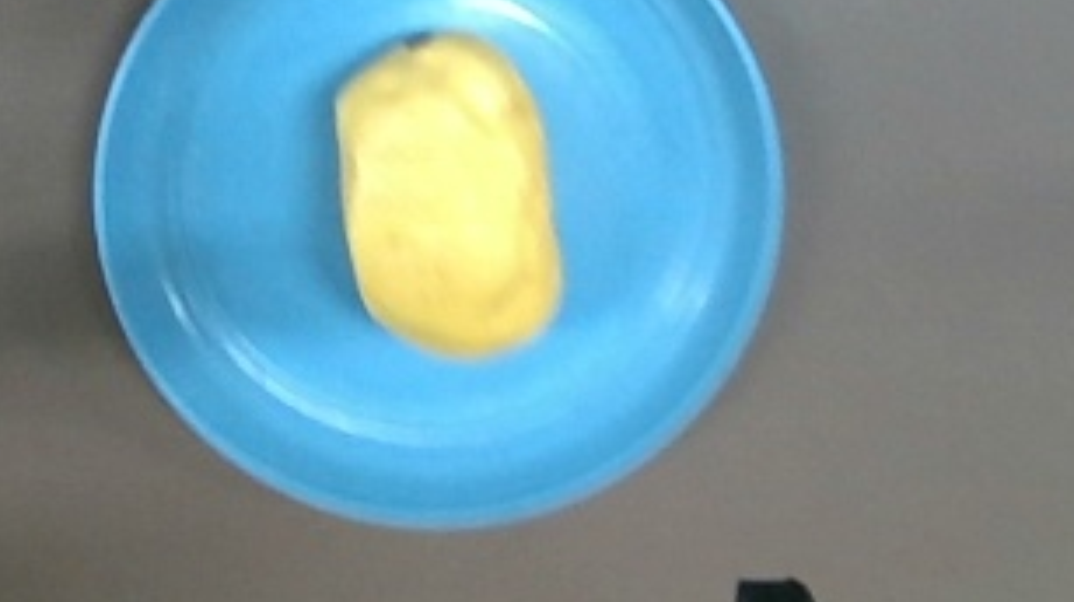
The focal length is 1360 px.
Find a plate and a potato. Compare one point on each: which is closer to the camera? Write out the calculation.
Plate: at (218, 148), depth ≈ 40.0 cm
Potato: at (453, 197), depth ≈ 36.2 cm
Compare the depths: 36.2 < 40.0
Closer: potato
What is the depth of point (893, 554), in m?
0.44
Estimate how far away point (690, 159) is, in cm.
40.3
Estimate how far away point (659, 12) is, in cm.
39.2
